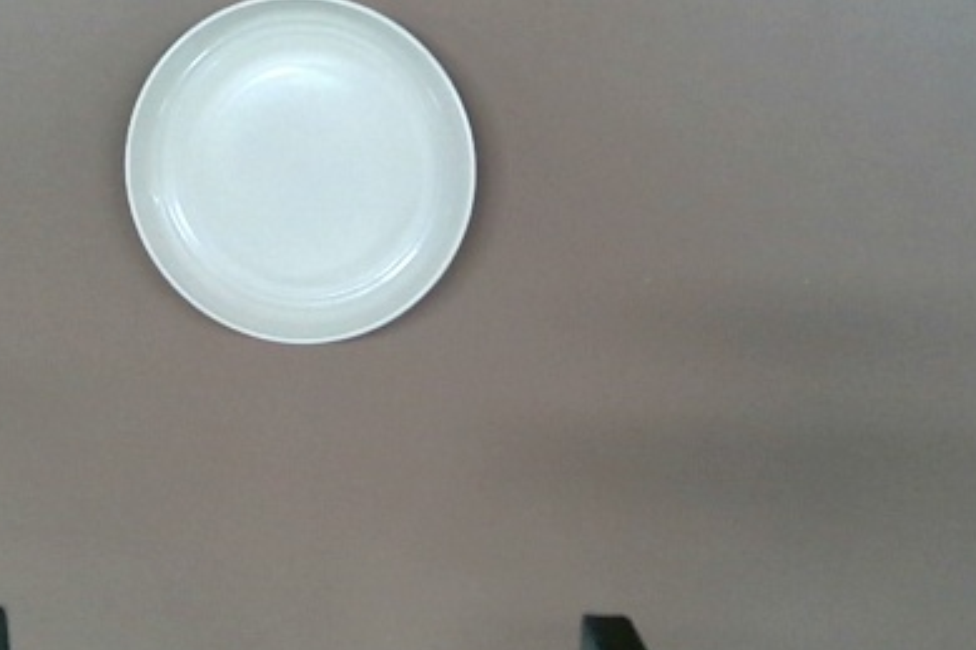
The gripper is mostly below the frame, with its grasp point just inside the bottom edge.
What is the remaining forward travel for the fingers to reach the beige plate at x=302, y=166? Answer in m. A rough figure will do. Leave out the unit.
0.42
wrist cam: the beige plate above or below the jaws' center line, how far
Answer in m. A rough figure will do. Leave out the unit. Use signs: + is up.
+0.08
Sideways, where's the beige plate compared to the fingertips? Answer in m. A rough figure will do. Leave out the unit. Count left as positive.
+0.02
